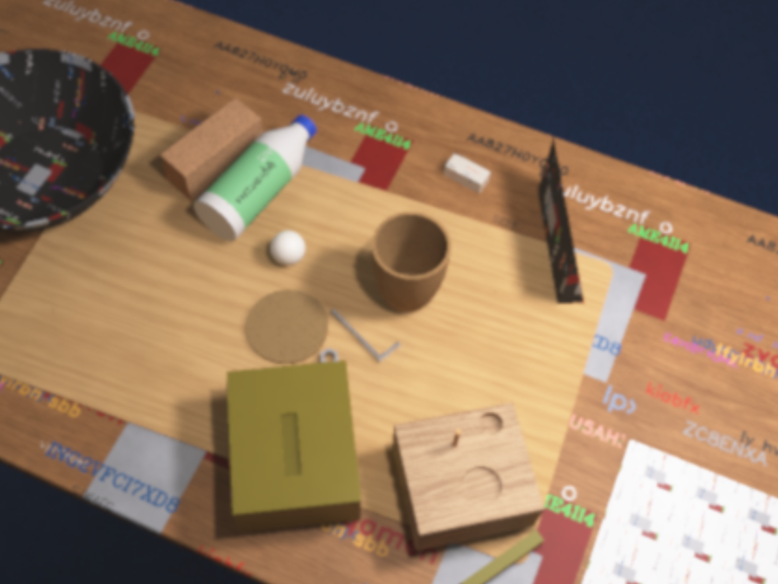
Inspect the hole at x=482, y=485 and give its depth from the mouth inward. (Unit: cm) 0.6 centimetres
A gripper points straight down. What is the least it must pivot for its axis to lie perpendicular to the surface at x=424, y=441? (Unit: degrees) 0°
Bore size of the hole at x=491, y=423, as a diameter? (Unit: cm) 2.4 centimetres
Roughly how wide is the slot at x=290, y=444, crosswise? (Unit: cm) 1.6 centimetres
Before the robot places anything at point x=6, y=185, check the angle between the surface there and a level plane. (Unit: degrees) 0°
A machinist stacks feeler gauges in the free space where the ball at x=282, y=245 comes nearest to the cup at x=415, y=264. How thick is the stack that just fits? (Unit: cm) 8.9 centimetres
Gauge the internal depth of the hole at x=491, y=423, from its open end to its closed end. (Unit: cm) 1.0 centimetres
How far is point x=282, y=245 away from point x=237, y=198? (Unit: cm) 7.3 centimetres
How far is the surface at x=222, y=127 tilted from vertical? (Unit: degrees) 90°
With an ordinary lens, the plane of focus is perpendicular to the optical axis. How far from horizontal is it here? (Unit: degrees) 29°
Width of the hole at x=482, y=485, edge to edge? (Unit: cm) 3.9 centimetres
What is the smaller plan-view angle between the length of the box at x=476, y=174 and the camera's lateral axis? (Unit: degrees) 33°
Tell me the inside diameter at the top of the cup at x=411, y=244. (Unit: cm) 7.6 centimetres
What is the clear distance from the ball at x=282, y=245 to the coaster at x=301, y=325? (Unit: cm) 2.8 centimetres
